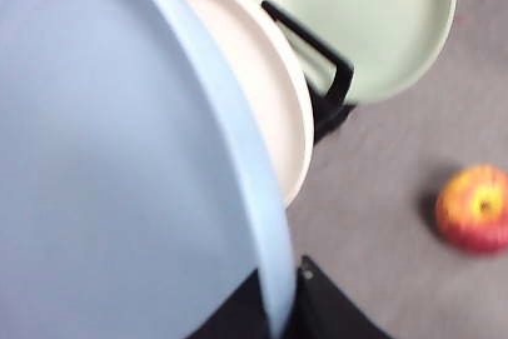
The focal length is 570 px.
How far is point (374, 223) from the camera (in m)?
0.50
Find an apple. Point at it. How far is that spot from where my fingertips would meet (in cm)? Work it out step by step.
Where the fingertips would meet: pixel (286, 275), depth: about 13.3 cm
Apple: pixel (482, 204), depth: about 47.5 cm
Forward = object depth - fingertip depth = 47.5 - 13.3 = 34.2 cm
Right of the fingertips: about 16.3 cm
Down from the fingertips: about 1.0 cm
Total distance = sqrt(forward^2 + right^2 + down^2) = sqrt(34.2^2 + 16.3^2 + 1.0^2) = 37.9 cm
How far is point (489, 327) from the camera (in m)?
0.47
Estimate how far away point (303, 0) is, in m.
0.51
